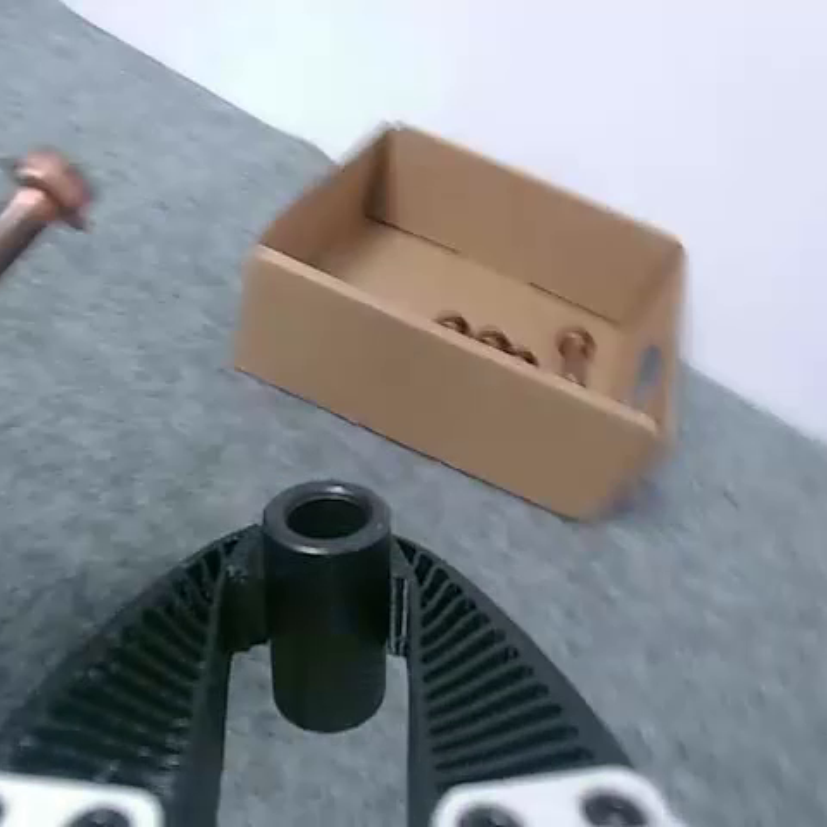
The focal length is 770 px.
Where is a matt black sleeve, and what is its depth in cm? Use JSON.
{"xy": [328, 603], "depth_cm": 11.7}
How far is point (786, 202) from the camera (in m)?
0.415
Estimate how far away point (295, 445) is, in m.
0.347
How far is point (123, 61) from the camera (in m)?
0.565
